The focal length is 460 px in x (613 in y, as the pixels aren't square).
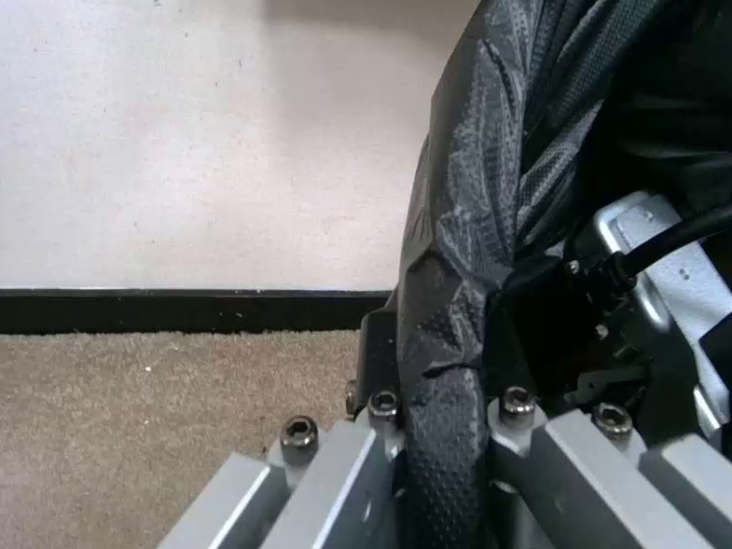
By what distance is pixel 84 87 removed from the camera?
46.7cm

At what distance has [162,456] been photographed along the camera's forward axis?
512 mm

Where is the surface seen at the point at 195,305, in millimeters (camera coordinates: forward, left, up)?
(603, 221, -30)

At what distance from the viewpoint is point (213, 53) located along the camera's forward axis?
46.7 centimetres

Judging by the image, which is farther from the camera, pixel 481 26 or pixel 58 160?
pixel 58 160

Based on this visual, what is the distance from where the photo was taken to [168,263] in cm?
57.7

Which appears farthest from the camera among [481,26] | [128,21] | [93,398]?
[93,398]

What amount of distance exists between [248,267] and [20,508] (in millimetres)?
290

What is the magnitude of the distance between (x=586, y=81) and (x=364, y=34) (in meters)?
0.369

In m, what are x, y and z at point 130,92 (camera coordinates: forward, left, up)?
(0.475, 0.242, 0.140)

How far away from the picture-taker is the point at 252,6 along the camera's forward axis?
45.1 centimetres

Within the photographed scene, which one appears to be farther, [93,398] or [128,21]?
[93,398]

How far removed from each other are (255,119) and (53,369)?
1.091ft

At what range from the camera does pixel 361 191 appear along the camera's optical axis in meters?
0.566

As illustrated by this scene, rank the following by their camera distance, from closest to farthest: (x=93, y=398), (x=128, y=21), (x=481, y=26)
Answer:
(x=481, y=26) → (x=128, y=21) → (x=93, y=398)

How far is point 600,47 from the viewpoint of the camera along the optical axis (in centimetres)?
13.9

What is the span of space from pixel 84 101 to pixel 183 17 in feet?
0.409

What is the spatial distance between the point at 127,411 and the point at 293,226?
25.0cm

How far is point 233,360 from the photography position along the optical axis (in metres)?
0.604

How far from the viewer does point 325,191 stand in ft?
1.835

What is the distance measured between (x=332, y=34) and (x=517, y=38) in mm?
385

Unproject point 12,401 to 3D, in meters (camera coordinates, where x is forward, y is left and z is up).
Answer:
(0.527, 0.394, -0.106)

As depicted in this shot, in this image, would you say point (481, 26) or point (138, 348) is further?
point (138, 348)
